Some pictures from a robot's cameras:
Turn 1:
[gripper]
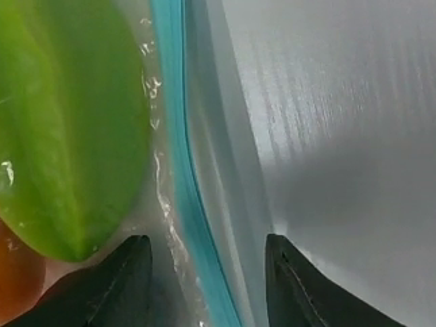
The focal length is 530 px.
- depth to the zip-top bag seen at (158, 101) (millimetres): 157
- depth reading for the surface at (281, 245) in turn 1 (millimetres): 133
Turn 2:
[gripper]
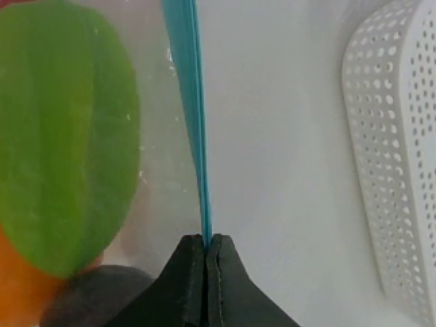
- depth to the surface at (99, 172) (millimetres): 191
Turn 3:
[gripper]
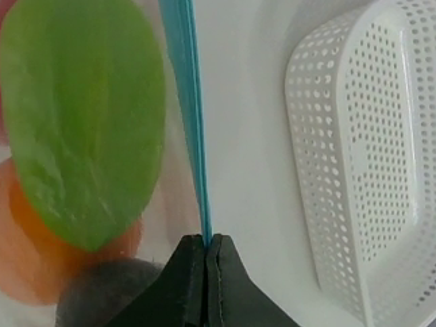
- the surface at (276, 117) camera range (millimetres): 496
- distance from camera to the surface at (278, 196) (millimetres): 515
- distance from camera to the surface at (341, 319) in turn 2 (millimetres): 503
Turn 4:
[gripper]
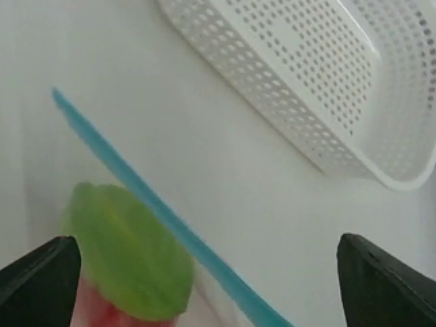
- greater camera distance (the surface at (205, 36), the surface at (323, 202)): surface at (323, 202)
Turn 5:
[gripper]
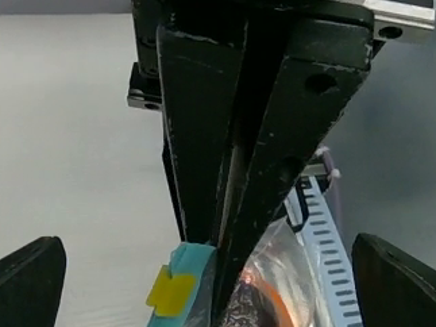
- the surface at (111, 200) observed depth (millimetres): 509
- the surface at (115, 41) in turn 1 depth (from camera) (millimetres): 147
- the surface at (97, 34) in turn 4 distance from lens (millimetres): 419
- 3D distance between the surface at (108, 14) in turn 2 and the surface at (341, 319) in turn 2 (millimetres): 350
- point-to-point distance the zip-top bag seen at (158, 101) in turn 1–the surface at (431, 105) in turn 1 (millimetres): 76
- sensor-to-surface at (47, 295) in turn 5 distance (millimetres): 134
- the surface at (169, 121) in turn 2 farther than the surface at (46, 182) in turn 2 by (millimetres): 183
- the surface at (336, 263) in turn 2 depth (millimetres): 486
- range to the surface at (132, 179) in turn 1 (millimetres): 152
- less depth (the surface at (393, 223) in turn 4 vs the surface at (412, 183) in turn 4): surface at (412, 183) in turn 4
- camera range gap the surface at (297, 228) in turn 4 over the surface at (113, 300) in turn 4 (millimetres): 239
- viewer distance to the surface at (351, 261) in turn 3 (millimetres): 487
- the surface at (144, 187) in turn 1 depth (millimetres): 167
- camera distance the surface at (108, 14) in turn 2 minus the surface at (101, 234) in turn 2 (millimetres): 142
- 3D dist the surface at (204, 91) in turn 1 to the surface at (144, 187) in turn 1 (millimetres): 37
